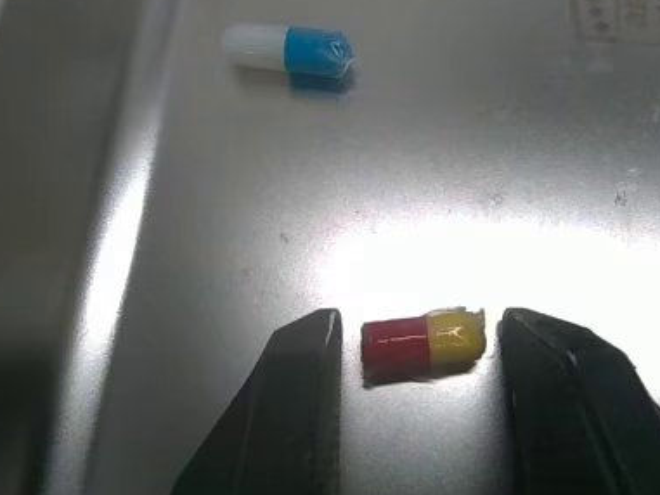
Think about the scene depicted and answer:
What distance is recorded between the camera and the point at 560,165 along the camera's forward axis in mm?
114

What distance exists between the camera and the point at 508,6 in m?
0.127

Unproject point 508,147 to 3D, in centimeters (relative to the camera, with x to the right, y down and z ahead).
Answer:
(3.1, -1.7, 11.6)

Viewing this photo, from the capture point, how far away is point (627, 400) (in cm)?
6.9

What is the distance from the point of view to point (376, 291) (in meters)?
0.109

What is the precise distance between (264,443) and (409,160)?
6.3 cm

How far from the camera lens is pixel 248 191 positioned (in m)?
0.117

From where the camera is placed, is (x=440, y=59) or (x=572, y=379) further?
(x=440, y=59)

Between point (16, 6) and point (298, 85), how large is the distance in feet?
0.152

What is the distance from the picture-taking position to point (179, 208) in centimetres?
11.7

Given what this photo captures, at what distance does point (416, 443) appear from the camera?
0.326ft

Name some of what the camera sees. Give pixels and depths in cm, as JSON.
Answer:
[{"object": "red-yellow capsule", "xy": [407, 345], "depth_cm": 10.1}]

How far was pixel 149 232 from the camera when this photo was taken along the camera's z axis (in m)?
0.115

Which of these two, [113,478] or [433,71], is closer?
[113,478]

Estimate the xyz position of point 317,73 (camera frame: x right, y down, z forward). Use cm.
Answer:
(-0.2, -3.0, 11.9)

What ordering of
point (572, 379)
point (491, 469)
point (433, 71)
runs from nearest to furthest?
point (572, 379) → point (491, 469) → point (433, 71)

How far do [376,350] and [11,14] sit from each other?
0.076 meters
